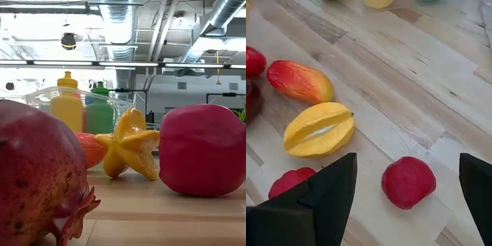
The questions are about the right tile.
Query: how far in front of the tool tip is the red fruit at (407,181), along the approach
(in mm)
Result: 119 millimeters
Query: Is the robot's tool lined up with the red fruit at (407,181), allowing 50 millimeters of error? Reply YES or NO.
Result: NO
